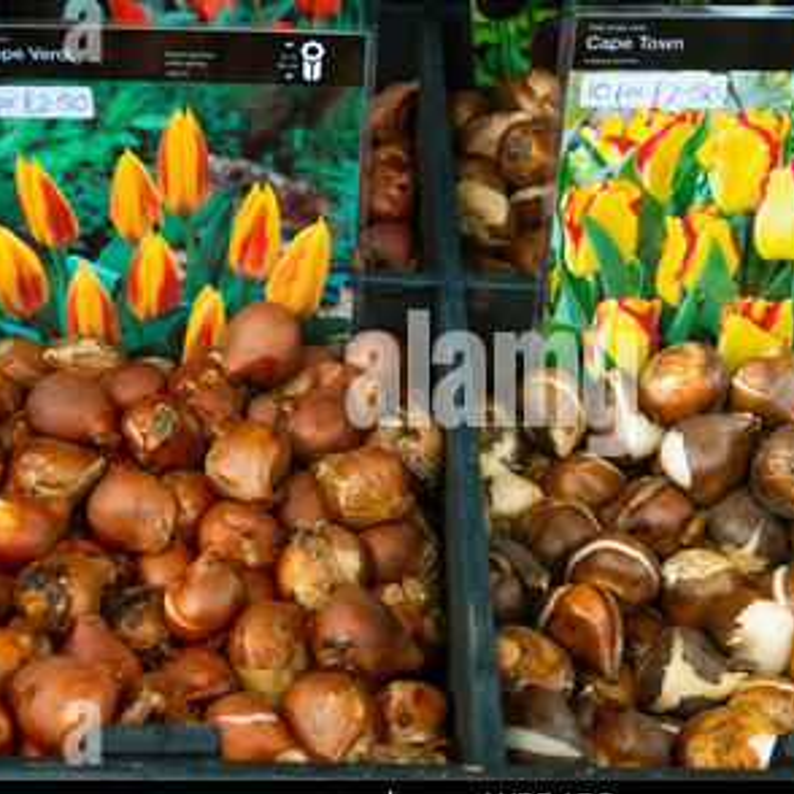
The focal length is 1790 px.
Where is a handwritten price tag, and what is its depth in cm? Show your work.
Location: (654, 90)
Opposite edges: (581, 90), (725, 90)
Apparent size = 725 − 581 = 144 px
Physical size ≈ 5.8 cm
Depth = focal length × physical size / apparent size = 1790 × 5.8 / 144 = 72.1 cm
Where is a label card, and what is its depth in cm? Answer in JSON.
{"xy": [768, 182], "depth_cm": 73.4}
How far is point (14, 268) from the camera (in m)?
0.739
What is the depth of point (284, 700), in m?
0.642
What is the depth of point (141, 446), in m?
0.699
